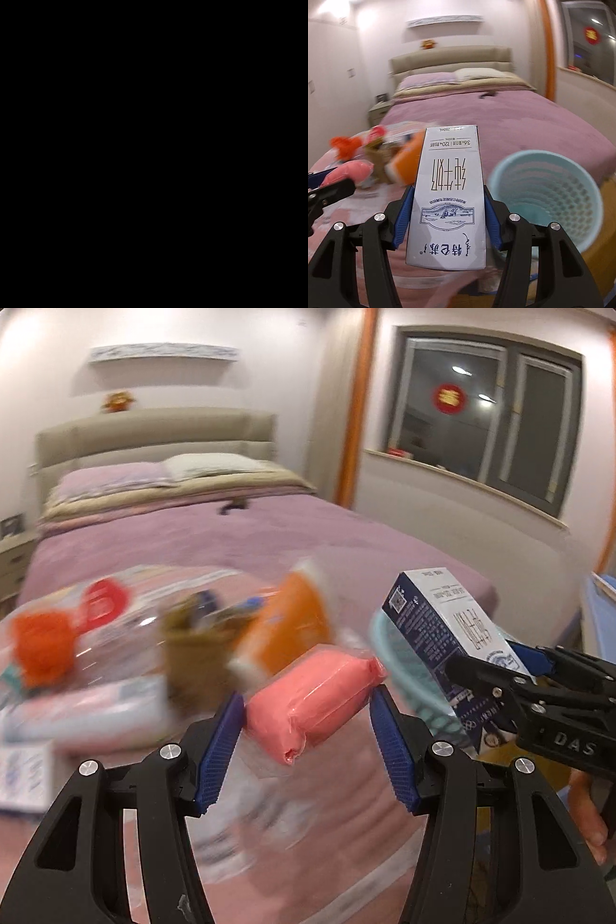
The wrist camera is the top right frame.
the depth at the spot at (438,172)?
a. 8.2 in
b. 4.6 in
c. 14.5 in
b. 4.6 in
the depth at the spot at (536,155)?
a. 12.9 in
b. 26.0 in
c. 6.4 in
a. 12.9 in
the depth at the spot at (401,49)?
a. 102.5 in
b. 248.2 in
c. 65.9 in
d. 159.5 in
c. 65.9 in
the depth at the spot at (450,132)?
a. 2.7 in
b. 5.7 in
b. 5.7 in
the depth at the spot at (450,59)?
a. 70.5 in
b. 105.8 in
a. 70.5 in
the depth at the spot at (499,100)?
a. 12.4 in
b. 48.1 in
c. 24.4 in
b. 48.1 in
